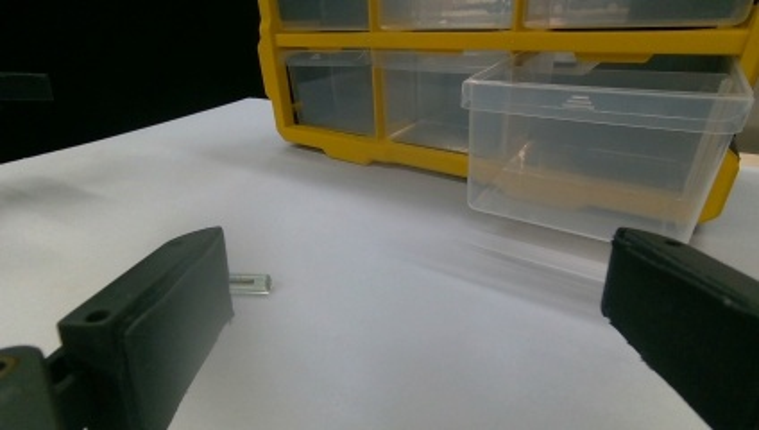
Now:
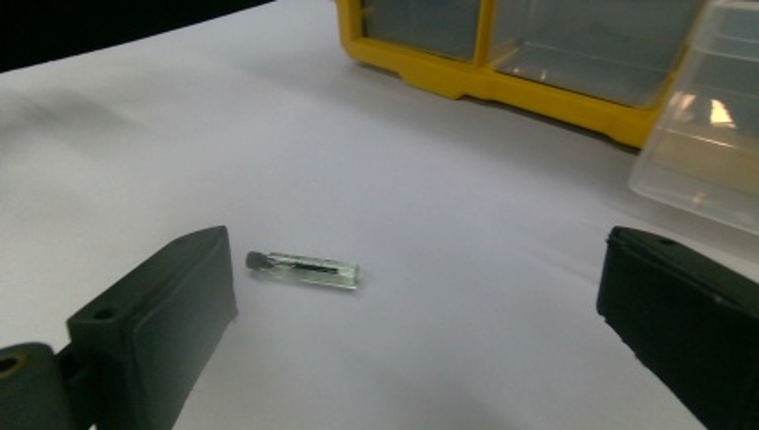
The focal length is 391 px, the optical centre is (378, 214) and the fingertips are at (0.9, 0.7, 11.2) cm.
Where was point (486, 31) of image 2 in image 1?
[382, 113]
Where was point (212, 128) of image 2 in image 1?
[167, 196]
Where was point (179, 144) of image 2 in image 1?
[138, 209]
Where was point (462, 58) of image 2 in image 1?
[369, 133]
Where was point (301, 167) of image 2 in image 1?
[238, 219]
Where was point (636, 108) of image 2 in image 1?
[490, 158]
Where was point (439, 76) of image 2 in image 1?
[352, 148]
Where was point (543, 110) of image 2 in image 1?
[428, 166]
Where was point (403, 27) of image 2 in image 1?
[329, 116]
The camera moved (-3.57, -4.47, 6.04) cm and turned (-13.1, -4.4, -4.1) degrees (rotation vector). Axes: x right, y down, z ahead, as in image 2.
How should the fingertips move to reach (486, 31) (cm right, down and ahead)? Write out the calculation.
In image 1: (382, 113)
Lens distortion: small
Corrected for the turn = (382, 113) rotated by (13.1, 4.4, 4.1) degrees = (425, 11)
Shift in x = 425 − 486 = -61 px
Pixels from centre = 425 − 378 = 47 px
Depth = (focal length × move right − pixels from centre × move ahead) ÷ shift = (391 × (-3.57) − 47 × 6.04) ÷ (-61) = (-1395.87 − 283.88) ÷ (-61) = -1679.75 ÷ (-61) = 27.5 cm
Right of the camera = (x − centre x) × depth ÷ focal length = (486 − 378) × 27.5 ÷ 391 = 7.6 cm
Down from the camera = (y − centre y) × depth ÷ focal length = (31 − 214) × 27.5 ÷ 391 = -12.9 cm
From the fingertips = (right, down, depth) − fingertips = (7.6, -12.9, 27.5) − (0.9, 0.7, 11.2) = (6.7, -13.6, 16.3) cm
Between the fingers? no
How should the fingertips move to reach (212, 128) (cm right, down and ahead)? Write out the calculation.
In image 1: (167, 196)
Lens distortion: small
Corrected for the turn = (167, 196) rotated by (13.1, 4.4, 4.1) degrees = (202, 92)
Shift in y = 92 − 128 = -36 px
Pixels from centre = 92 − 214 = -122 px
Depth = (focal length × move down − pixels from centre × move ahead) ÷ shift = (391 × (-4.47) − (-122) × 6.04) ÷ (-36) = (-1747.77 − (-736.88)) ÷ (-36) = -1010.89 ÷ (-36) = 28.1 cm
Right of the camera ≈ -12.1 cm
Down from the camera ≈ -6.2 cm
From the fingertips = (right, down, depth) − fingertips = (-12.1, -6.2, 28.1) − (0.9, 0.7, 11.2) = (-13.0, -6.9, 16.9) cm
Between the fingers? no
